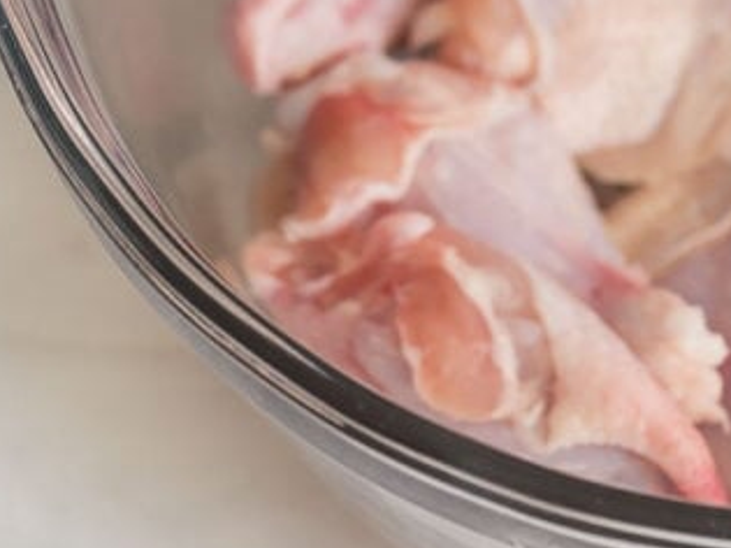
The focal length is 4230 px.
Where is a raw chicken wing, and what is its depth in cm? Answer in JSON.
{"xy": [483, 347], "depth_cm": 54.0}
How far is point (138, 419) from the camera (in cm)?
57.7
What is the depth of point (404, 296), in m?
0.543
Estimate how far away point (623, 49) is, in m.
0.595
